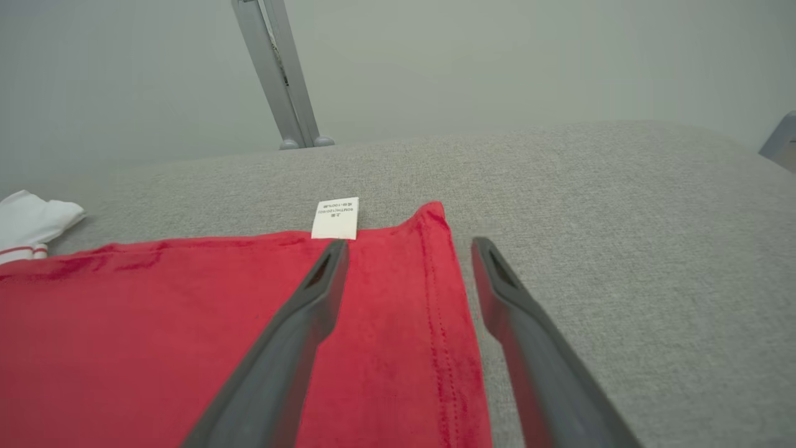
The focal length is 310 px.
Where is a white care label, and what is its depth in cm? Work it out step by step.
Pixel: (334, 218)
Edge pixels: (314, 217), (357, 218)
Size in the image = √((357 - 314)² + (218 - 217)²) = 43 px
Real size ≈ 2.6 cm
Distance = focal length · real size / size in the image = 310 · 2.6 / 43 = 18.7 cm
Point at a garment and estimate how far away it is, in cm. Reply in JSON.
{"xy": [155, 323], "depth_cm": 15.3}
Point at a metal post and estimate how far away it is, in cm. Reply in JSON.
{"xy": [277, 74], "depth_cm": 51.3}
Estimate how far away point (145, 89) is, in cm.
52.0
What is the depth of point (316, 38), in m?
0.477
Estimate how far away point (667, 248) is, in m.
0.171
